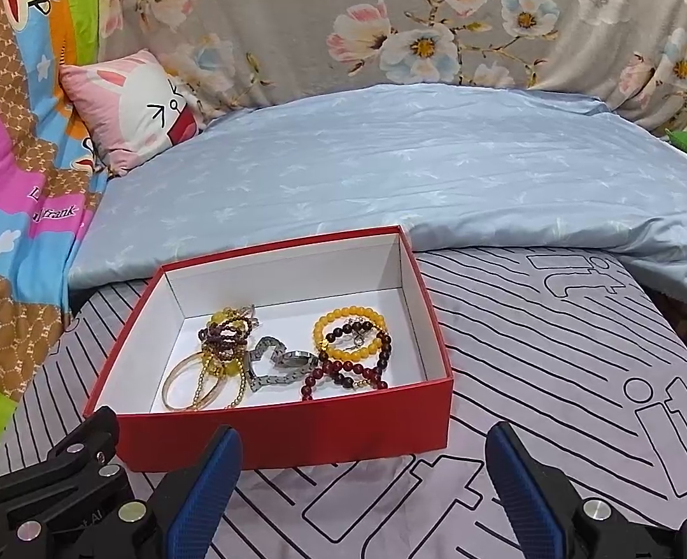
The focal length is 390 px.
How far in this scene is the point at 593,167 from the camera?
0.558 meters

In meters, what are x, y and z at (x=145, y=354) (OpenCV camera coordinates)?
(-0.167, 0.058, 0.298)

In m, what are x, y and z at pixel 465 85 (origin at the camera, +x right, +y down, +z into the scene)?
(0.352, -0.592, 1.041)

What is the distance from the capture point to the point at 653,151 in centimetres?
68.0

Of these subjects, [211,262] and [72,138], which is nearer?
[211,262]

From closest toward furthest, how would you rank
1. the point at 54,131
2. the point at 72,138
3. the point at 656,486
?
1. the point at 656,486
2. the point at 54,131
3. the point at 72,138

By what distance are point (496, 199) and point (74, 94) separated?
976mm

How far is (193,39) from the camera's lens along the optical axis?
94.5 centimetres

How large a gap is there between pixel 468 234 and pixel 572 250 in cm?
13.3

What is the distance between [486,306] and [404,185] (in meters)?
0.228

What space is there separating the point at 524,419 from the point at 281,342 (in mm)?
197

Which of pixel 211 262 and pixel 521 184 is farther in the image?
pixel 521 184

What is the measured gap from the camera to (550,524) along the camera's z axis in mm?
59

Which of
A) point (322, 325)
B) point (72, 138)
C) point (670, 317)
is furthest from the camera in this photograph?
point (72, 138)

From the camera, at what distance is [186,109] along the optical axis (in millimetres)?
1022

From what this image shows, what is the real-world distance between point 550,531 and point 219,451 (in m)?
0.082

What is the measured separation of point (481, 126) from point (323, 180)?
398 millimetres

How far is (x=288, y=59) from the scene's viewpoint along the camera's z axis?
100.8 centimetres

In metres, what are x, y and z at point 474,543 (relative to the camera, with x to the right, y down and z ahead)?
(0.071, 0.142, 0.172)

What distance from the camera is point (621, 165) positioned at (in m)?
0.579

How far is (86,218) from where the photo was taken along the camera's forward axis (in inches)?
22.84

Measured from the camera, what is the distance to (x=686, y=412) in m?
0.199

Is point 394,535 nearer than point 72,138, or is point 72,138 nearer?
point 394,535
